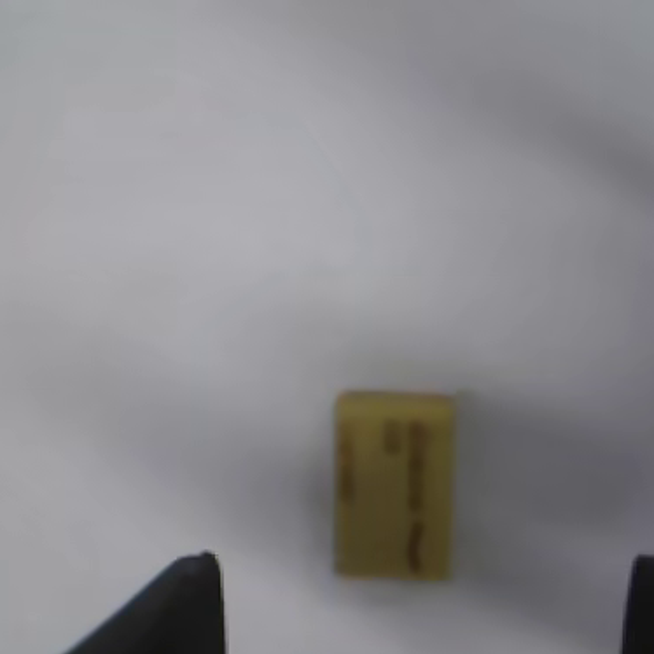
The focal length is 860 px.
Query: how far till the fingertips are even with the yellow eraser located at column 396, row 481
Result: 3.2 cm in the pointing direction.
